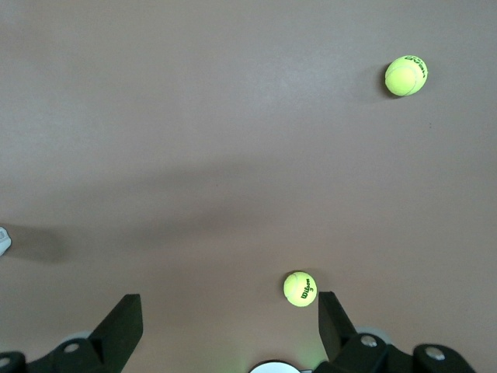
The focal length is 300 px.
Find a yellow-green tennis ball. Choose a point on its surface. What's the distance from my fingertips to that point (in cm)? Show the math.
Where the fingertips would meet: pixel (230, 297), depth ≈ 16.4 cm
Yellow-green tennis ball: pixel (406, 74), depth ≈ 50.6 cm
Ahead = object depth - fingertip depth = 50.6 - 16.4 = 34.2 cm
Right of the fingertips ≈ 27.6 cm
Down from the fingertips ≈ -25.3 cm
Distance = √(ahead² + right² + down²) = √(34.2² + 27.6² + (-25.3)²) = 50.7 cm
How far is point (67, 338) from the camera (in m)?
0.706
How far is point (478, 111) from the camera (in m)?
0.572
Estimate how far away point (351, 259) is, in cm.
64.8
